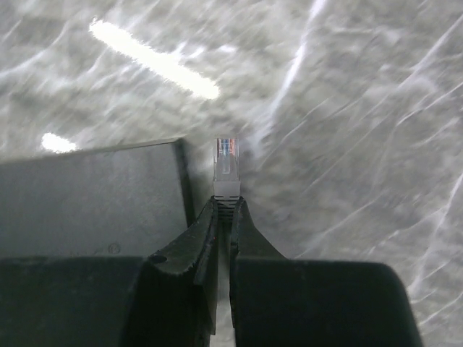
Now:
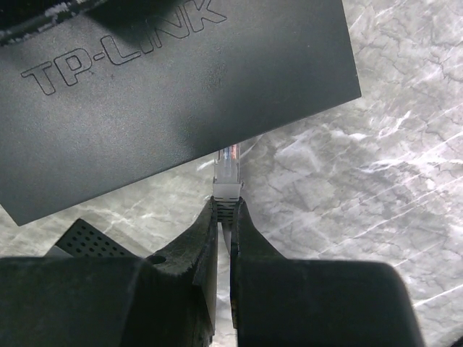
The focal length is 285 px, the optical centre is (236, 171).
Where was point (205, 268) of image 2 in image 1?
on the gripper
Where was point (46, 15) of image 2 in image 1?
moved
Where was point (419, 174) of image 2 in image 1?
out of view
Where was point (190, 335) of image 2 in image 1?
on the gripper
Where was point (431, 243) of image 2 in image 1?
out of view
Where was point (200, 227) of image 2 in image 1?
on the gripper
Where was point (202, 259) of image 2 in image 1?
on the gripper
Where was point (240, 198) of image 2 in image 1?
on the gripper
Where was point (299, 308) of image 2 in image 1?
on the gripper
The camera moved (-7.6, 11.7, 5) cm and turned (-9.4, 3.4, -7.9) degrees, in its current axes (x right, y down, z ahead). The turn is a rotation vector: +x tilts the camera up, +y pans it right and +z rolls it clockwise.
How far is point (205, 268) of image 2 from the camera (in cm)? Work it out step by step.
Same point in image 1: it moves with the camera, so can't triangulate
Depth by eye ≈ 6.7 cm
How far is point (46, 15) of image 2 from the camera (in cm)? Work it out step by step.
Same point in image 1: it moved, so can't triangulate
Depth by eye ≈ 5.9 cm
